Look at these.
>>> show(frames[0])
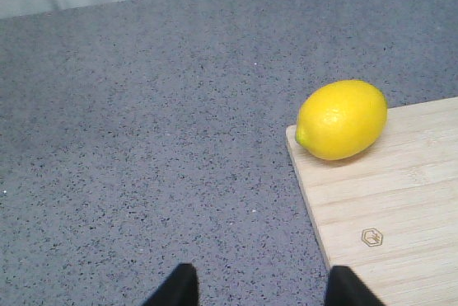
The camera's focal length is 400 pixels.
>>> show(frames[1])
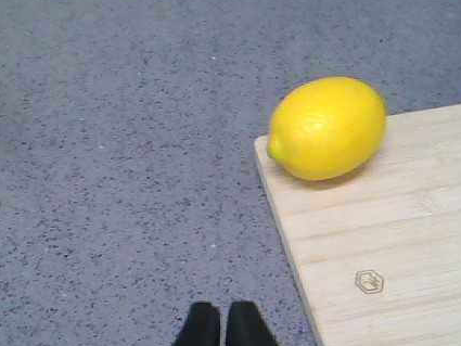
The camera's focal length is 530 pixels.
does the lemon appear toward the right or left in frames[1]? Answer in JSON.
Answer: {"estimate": "right"}
